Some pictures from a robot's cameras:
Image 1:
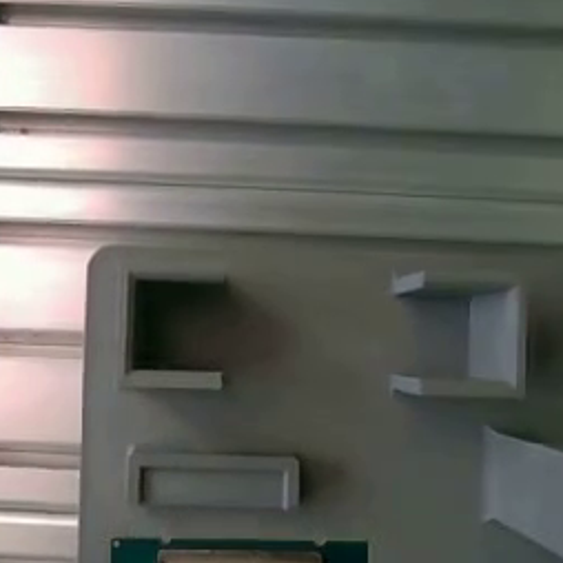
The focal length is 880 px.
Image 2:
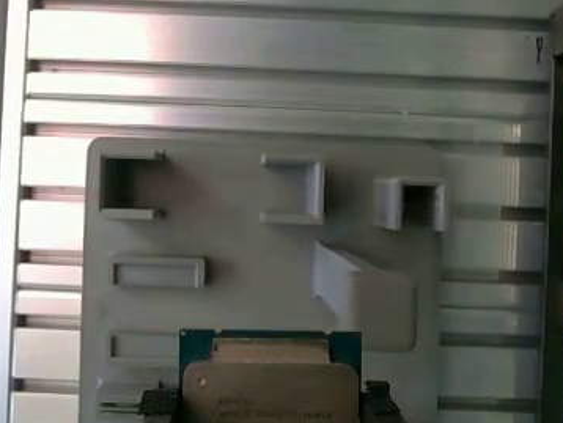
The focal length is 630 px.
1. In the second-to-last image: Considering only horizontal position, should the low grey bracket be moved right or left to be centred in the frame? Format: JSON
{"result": "right"}
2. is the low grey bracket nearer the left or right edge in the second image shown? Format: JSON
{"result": "right"}
